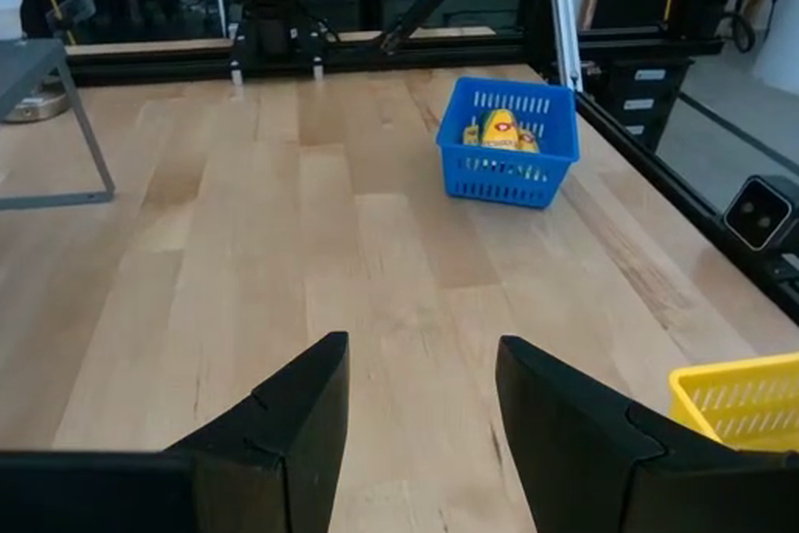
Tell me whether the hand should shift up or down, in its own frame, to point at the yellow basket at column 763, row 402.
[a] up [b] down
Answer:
[b] down
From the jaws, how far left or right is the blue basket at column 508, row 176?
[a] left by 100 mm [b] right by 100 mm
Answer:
[b] right by 100 mm
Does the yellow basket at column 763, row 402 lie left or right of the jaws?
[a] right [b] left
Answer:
[a] right
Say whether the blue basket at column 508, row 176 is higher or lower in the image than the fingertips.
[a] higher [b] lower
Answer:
[a] higher
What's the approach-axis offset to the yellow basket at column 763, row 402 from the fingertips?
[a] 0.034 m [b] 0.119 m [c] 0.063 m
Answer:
[b] 0.119 m
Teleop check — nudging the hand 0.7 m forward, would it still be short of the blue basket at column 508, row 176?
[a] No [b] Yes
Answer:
[a] No
